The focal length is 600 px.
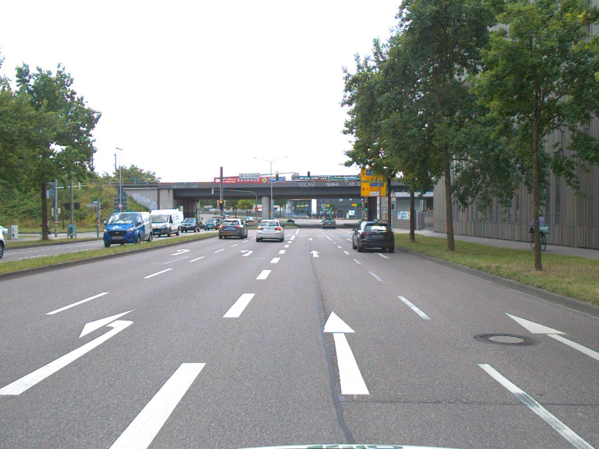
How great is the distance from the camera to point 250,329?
332 inches

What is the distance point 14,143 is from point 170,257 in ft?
62.2

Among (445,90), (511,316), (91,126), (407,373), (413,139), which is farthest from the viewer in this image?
(91,126)

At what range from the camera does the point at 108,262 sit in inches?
806

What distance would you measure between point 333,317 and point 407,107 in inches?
639

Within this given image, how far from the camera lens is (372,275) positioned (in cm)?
1692

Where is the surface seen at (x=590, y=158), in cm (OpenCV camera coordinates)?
(764, -164, 1557)

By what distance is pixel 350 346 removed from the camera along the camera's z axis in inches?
290

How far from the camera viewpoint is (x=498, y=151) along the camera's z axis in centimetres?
2242

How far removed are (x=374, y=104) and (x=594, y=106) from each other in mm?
10430

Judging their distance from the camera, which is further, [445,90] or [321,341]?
[445,90]

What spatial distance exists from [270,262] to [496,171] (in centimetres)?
952

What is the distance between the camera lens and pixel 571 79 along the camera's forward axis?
51.2 ft

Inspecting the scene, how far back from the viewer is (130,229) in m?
36.1

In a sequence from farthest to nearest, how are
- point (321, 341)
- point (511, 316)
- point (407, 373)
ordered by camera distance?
point (511, 316)
point (321, 341)
point (407, 373)

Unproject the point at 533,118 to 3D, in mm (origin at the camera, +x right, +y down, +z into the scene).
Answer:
(6501, -2812, 16534)

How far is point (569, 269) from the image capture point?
1612 cm

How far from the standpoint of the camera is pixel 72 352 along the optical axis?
7.05m

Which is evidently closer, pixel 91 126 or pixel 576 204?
pixel 576 204

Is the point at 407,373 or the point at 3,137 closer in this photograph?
the point at 407,373

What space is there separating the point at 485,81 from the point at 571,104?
3799 millimetres

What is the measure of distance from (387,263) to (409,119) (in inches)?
237

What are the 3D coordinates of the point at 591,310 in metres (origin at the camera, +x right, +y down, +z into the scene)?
(5.03, 1.41, 10.23)
